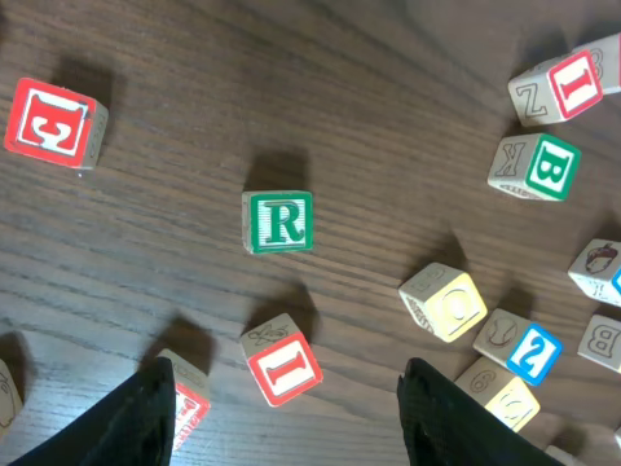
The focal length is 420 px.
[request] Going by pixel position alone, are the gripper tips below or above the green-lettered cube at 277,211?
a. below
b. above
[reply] a.
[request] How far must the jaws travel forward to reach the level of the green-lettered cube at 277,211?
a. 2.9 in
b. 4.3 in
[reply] b.
